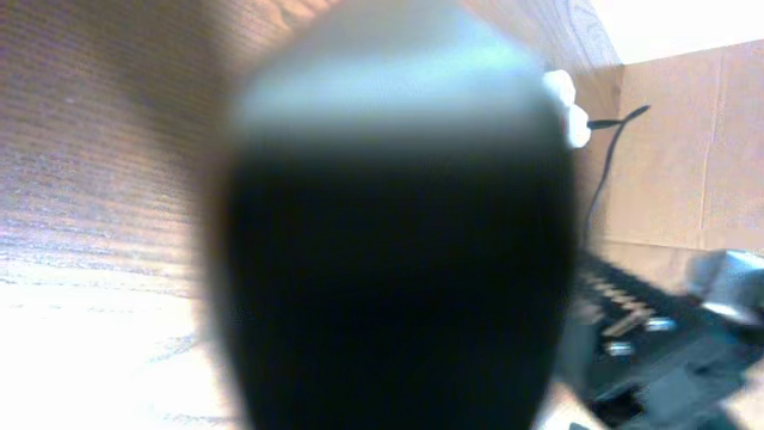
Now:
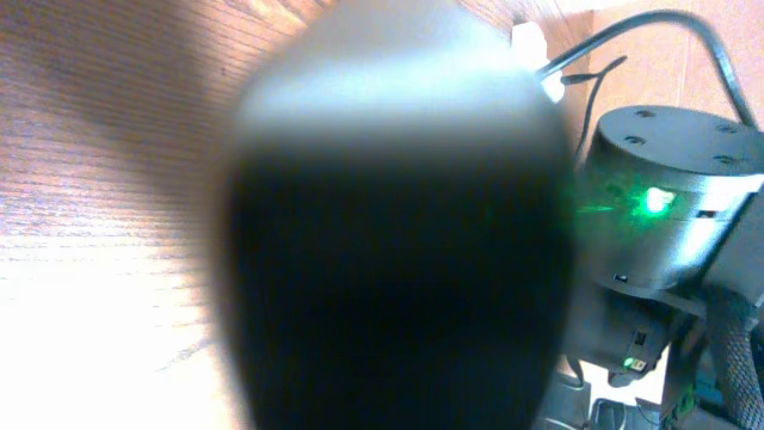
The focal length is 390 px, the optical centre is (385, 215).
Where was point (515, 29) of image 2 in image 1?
[545, 75]
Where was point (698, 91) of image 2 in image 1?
[730, 144]
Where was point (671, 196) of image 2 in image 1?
moved
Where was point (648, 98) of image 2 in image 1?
[677, 150]
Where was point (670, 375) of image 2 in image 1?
moved
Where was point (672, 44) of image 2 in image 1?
[702, 100]
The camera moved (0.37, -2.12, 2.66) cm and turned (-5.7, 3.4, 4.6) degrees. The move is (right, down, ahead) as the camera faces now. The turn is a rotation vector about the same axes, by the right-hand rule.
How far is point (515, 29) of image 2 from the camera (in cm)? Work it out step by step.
In image 1: (545, 75)
Lens distortion: small
With the camera's turn undone = (545, 75) rotated by (5.7, -3.4, -4.6) degrees = (511, 21)
Parallax in y = 21 - 29 = -8 px, too small to triangulate
Estimated depth ~ 51.4 cm
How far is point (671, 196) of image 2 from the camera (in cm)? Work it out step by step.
In image 1: it moved, so can't triangulate
Estimated depth ~ 12.3 cm
